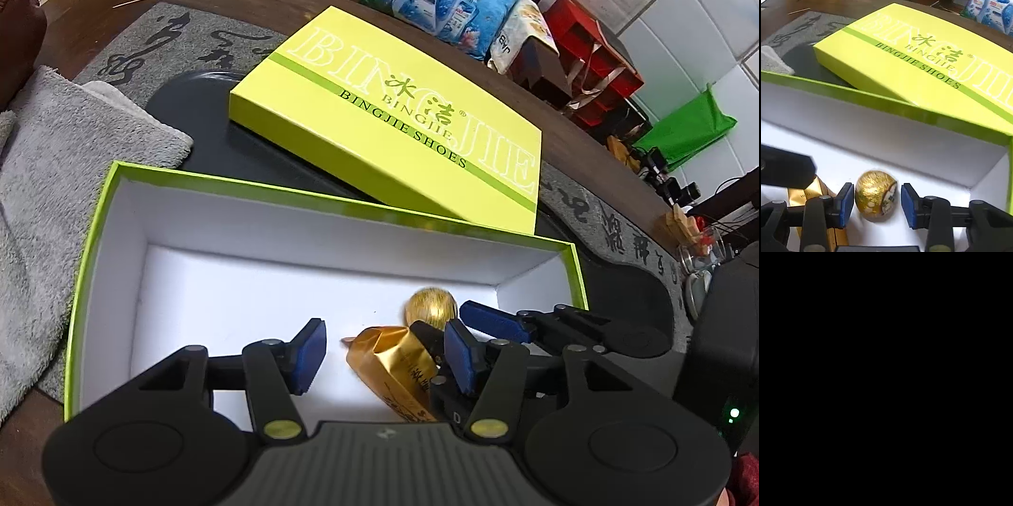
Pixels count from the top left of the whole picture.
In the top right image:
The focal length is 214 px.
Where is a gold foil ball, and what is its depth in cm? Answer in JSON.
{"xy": [875, 197], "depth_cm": 13.8}
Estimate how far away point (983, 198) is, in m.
0.147
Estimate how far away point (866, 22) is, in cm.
30.8
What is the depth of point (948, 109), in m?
0.207
